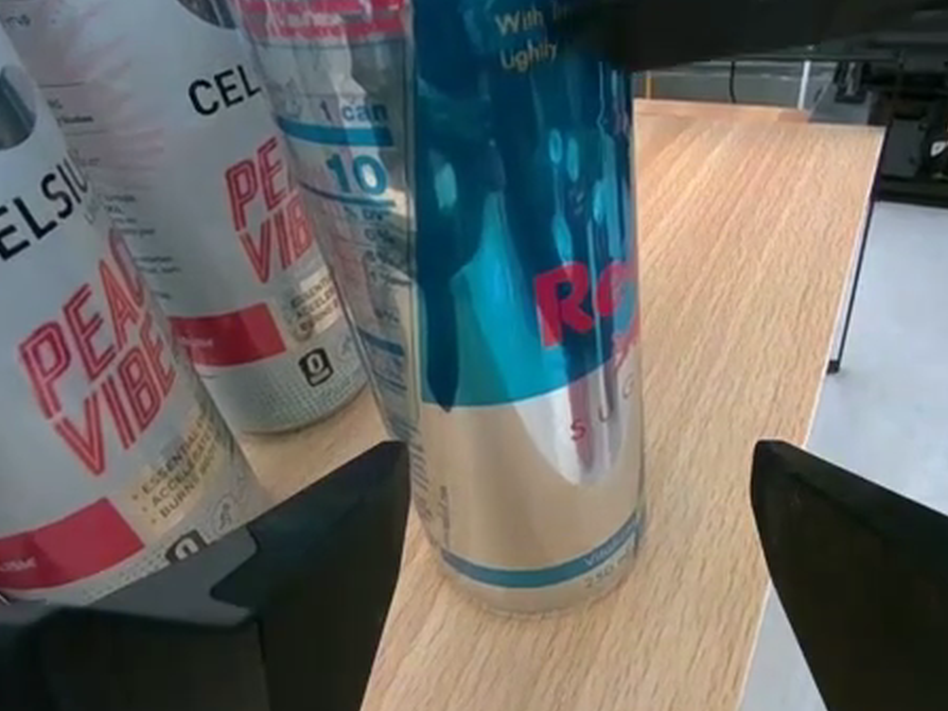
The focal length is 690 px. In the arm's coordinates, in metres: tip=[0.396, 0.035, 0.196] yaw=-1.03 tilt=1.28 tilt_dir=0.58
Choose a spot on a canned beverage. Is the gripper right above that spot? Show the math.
Canned beverage: pixel (24, 414)
Going straight down, the gripper lands at: (590, 646)
Offset right in the image ≈ -0.093 m
Offset up in the image ≈ 0.009 m
Image right, in the arm's axes = (cos(yaw), sin(yaw)) = (cos(-1.03), sin(-1.03)) = (0.515, -0.857)
Image up, in the arm's axes = (-sin(yaw), cos(yaw)) = (0.857, 0.515)
Move = offset right × image right + offset up × image up = -0.093 × (0.515, -0.857) + 0.009 × (0.857, 0.515) = (-0.040, 0.084) m
Goal = tip + move = (0.396, 0.035) + (-0.040, 0.084) = (0.356, 0.119) m
Length of the move = √((-0.040)² + 0.084²) = 0.093 m
Lined up (within 0.02 m)? 0.093 ≥ 0.02, so no
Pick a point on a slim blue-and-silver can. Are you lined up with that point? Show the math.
Slim blue-and-silver can: pixel (461, 141)
Going straight down, the gripper lands at: (590, 646)
Offset right in the image ≈ -0.011 m
Offset up in the image ≈ 0.007 m
Image right, in the arm's axes = (cos(yaw), sin(yaw)) = (cos(-1.03), sin(-1.03)) = (0.515, -0.857)
Image up, in the arm's axes = (-sin(yaw), cos(yaw)) = (0.857, 0.515)
Move = offset right × image right + offset up × image up = -0.011 × (0.515, -0.857) + 0.007 × (0.857, 0.515) = (0.000, 0.013) m
Goal = tip + move = (0.396, 0.035) + (0.000, 0.013) = (0.396, 0.048) m
Length of the move = √(0.000² + 0.013²) = 0.013 m
Lined up (within 0.02 m)? 0.013 < 0.02, so yes
